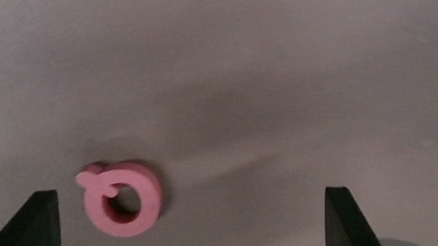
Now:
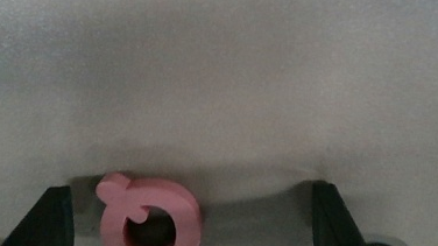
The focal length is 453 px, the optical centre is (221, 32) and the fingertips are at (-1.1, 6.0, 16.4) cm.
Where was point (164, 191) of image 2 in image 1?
[130, 172]
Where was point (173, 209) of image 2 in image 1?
[137, 185]
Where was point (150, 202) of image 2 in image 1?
[120, 180]
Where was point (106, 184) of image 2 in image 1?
[83, 174]
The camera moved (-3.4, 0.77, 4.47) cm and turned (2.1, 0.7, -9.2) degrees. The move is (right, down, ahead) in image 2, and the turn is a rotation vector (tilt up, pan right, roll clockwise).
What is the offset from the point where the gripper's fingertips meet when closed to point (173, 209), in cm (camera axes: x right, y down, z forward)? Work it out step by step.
Match in image 1: (137, 185)
Lens distortion: small
Without the rotation = (137, 185) rotated by (-2.1, -0.7, 9.2) degrees = (105, 188)
Parallax in x = 105 - 173 = -68 px
Pixels from centre = 105 - 221 = -116 px
Depth = (focal length * move right - pixels from centre * move ahead) / parallax = (453 * (-3.4) - (-116) * 4.47) / (-68) = (-1540.2 - (-518.52)) / (-68) = -1021.68 / (-68) = 15.0 cm
Right of the camera = (x - centre x) * depth / focal length = (173 - 221) * 15.0 / 453 = -1.6 cm
Down from the camera = (y - centre y) * depth / focal length = (209 - 32) * 15.0 / 453 = 5.9 cm
Offset = (right, down, depth) - fingertips = (-1.6, 5.9, 15.0) - (-1.1, 6.0, 16.4) = (-0.5, -0.1, -1.4) cm
Would closing now pinch that exact spot? yes
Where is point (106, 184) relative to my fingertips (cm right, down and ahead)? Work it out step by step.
Match in image 1: (83, 174)
Lens distortion: small
Without the rotation = (83, 174) rotated by (-2.1, -0.7, 9.2) degrees = (53, 168)
Parallax in x = 53 - 106 = -53 px
Pixels from centre = 53 - 221 = -168 px
Depth = (focal length * move right - pixels from centre * move ahead) / parallax = (453 * (-3.4) - (-168) * 4.47) / (-53) = (-1540.2 - (-750.96)) / (-53) = -789.24 / (-53) = 14.9 cm
Right of the camera = (x - centre x) * depth / focal length = (106 - 221) * 14.9 / 453 = -3.8 cm
Down from the camera = (y - centre y) * depth / focal length = (184 - 32) * 14.9 / 453 = 5.0 cm
Offset = (right, down, depth) - fingertips = (-3.8, 5.0, 14.9) - (-1.1, 6.0, 16.4) = (-2.7, -1.0, -1.5) cm
Would closing now pinch that exact spot? maybe
